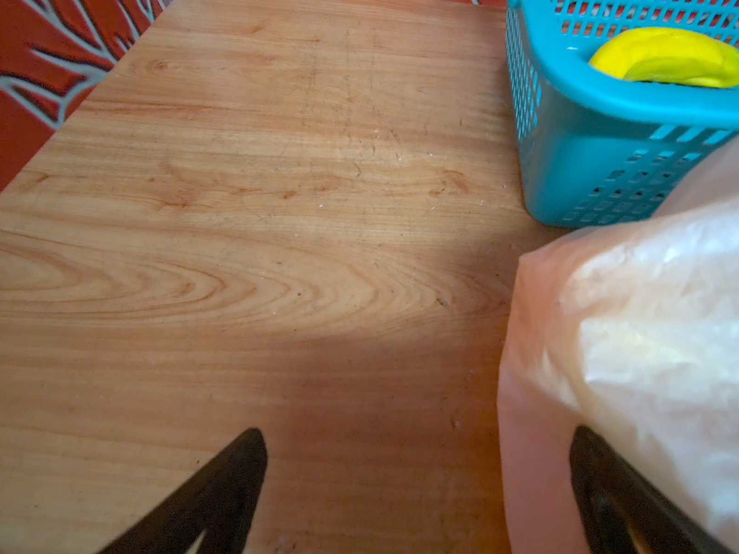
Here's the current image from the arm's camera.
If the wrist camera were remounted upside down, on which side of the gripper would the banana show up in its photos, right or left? Left
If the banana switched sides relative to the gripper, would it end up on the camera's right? No
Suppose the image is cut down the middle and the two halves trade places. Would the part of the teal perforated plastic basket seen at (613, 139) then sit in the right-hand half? No
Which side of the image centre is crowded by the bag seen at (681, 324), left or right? Right
